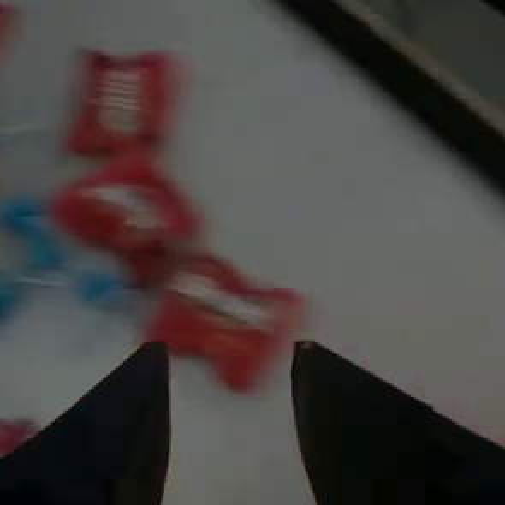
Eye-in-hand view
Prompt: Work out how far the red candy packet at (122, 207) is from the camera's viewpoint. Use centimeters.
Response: Approx. 33.3 cm.

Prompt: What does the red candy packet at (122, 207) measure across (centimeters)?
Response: Approx. 6.0 cm.

